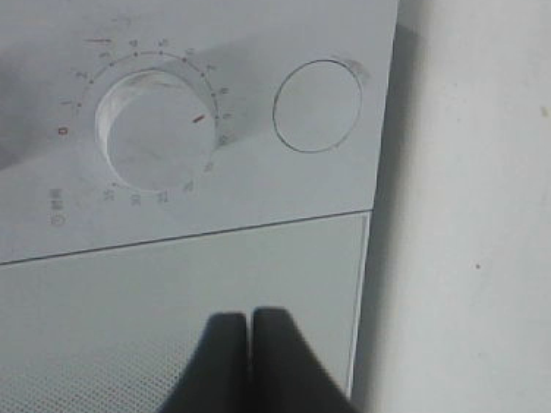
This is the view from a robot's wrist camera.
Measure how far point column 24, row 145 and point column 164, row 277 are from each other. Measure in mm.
Approximately 74 mm

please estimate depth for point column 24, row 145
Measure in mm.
Approximately 230 mm

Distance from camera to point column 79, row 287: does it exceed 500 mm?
No

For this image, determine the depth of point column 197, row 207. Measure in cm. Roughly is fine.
Approximately 27 cm

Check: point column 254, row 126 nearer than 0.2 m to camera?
No

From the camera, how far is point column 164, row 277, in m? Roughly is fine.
Approximately 0.27 m

